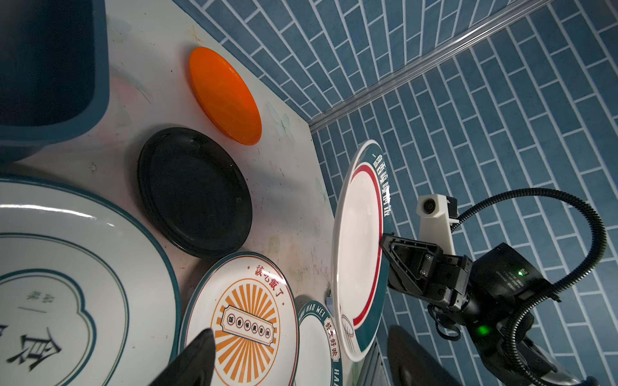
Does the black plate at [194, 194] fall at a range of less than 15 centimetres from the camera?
No
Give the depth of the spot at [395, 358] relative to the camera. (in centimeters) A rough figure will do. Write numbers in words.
Eight centimetres
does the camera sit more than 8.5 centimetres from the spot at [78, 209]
Yes
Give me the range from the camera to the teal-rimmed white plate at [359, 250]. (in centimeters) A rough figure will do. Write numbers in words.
Twenty-one centimetres
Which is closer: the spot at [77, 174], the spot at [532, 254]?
The spot at [77, 174]
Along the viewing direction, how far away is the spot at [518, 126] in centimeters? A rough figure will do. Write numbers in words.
Fifty-seven centimetres
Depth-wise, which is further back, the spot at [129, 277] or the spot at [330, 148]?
The spot at [330, 148]
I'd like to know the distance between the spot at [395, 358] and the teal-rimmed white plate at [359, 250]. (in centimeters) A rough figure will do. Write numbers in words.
Thirteen centimetres
